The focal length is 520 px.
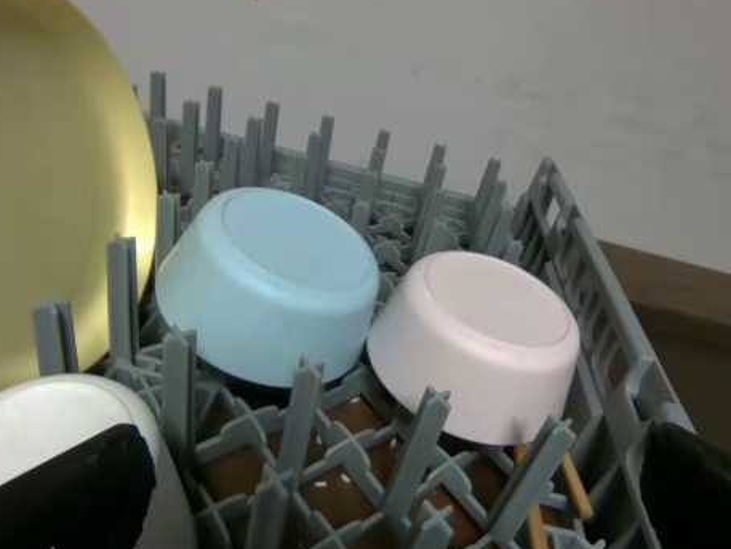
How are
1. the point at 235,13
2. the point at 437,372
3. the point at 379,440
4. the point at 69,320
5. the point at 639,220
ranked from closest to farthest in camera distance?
the point at 69,320
the point at 437,372
the point at 379,440
the point at 235,13
the point at 639,220

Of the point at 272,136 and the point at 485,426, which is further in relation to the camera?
the point at 272,136

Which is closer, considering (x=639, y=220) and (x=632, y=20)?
(x=632, y=20)

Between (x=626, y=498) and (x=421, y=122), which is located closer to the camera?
(x=626, y=498)

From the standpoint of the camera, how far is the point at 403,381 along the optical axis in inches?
10.04

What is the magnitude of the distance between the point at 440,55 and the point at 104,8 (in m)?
0.36

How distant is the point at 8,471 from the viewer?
13.8 cm

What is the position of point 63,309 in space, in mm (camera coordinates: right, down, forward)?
(-119, 14, 210)

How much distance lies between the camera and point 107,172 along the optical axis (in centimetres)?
30.6

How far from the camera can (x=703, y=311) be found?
0.52 meters

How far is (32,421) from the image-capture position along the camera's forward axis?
149 millimetres

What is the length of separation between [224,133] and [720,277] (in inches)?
23.35

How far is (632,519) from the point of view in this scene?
22.7 cm

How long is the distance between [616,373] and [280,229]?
195 mm

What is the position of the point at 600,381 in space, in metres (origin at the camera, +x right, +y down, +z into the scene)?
(0.130, 0.059, 0.282)

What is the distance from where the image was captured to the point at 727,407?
385mm

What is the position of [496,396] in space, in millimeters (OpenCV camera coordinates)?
(61, 57, 240)

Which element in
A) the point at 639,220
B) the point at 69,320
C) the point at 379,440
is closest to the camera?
the point at 69,320

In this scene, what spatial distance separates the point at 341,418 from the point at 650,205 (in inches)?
18.61

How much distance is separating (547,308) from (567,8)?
0.37 meters

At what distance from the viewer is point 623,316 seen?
0.917ft

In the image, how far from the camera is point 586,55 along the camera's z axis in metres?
0.52

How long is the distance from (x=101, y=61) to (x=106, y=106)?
0.080ft
